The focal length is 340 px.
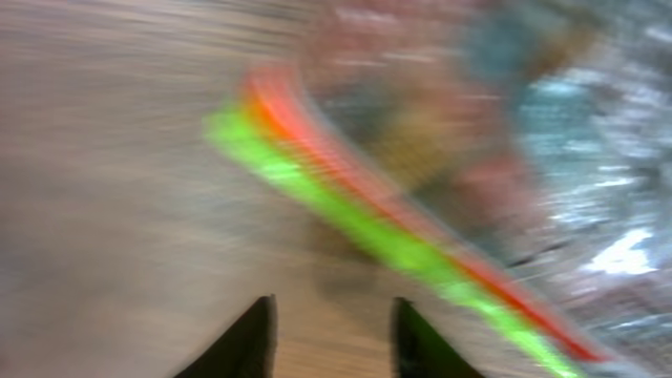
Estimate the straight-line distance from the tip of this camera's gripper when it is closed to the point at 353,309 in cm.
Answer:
2.2

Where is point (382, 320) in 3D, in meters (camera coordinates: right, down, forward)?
(0.017, 0.045, 0.115)

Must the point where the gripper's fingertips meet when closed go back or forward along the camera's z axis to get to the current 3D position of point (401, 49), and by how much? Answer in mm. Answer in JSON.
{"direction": "back", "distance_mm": 21}

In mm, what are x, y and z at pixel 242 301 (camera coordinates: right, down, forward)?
(-33, 41, 122)

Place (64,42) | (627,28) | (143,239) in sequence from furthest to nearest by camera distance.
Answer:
(143,239), (64,42), (627,28)

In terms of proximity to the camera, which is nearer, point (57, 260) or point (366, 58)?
point (366, 58)

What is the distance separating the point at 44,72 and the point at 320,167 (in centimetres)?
7.9

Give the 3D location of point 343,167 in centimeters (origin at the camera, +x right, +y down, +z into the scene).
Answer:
(0.3, -0.5, 9.0)

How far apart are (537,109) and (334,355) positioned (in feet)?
0.352

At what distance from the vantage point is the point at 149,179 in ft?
0.336

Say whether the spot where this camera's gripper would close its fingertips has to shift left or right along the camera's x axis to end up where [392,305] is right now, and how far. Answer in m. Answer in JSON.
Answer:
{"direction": "right", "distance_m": 0.020}

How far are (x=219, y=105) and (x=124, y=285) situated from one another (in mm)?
88

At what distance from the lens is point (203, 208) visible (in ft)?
0.342

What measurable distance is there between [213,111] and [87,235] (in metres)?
0.074

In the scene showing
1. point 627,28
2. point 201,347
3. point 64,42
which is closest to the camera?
point 627,28

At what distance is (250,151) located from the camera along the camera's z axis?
0.092 m

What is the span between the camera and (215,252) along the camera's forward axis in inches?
4.44

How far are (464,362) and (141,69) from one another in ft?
0.322

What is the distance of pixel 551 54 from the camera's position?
0.069m

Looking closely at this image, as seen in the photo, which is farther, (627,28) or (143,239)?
(143,239)

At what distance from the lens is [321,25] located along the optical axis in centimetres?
7.4

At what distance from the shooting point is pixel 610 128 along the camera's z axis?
0.074 meters

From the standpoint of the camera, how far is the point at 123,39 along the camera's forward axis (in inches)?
3.26

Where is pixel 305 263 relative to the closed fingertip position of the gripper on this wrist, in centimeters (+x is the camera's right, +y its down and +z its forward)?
(-0.9, -1.1, 1.4)

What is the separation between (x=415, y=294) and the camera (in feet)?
0.352

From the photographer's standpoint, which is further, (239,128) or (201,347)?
(201,347)
